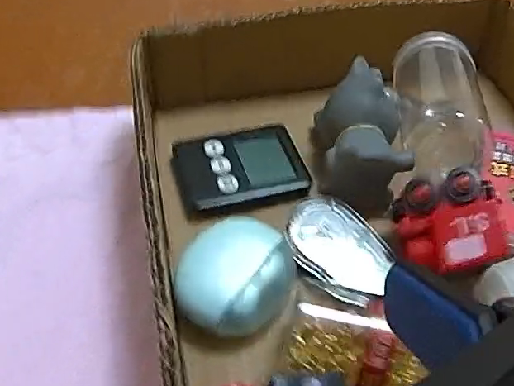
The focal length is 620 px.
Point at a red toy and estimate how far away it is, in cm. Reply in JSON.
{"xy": [448, 232], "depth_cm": 26.2}
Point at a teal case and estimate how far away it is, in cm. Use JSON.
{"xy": [233, 286], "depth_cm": 26.4}
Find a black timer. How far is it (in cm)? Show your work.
Pixel: (241, 176)
Edge pixels: (174, 181), (300, 160)
Span in the image = sqrt((300 - 174)**2 + (181 - 160)**2) = 128 px
True span ~ 7.1 cm
Depth = focal length * true span / span in the image = 620 * 7.1 / 128 = 34.4 cm
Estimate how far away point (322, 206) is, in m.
0.305
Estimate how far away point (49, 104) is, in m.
0.420
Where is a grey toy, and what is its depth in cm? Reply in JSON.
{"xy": [357, 133], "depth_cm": 30.8}
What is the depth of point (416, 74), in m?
0.340
